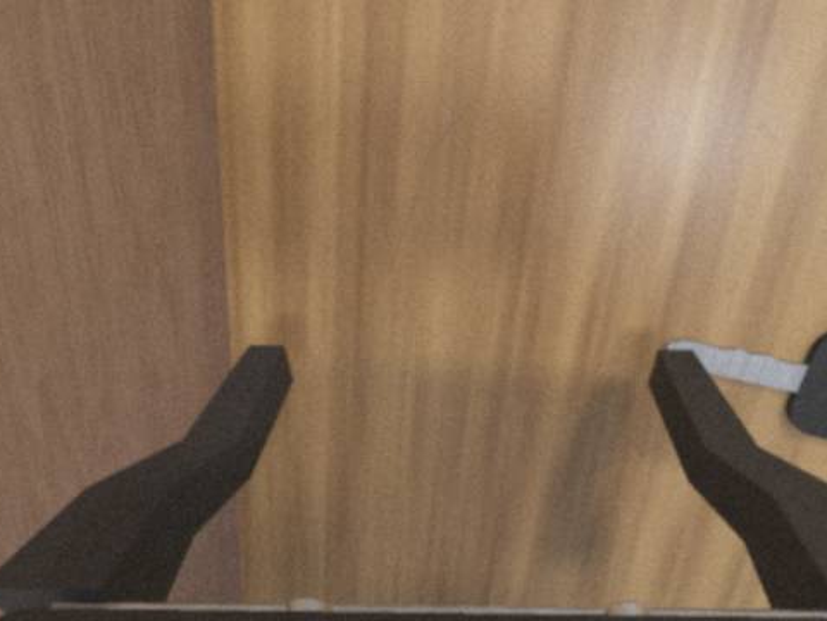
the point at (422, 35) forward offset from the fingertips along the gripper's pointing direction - 4.4 centimetres
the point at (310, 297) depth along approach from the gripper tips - 2.9 centimetres
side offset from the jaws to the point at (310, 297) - left: 4.3 centimetres
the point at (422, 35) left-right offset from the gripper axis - left: 1.1 centimetres
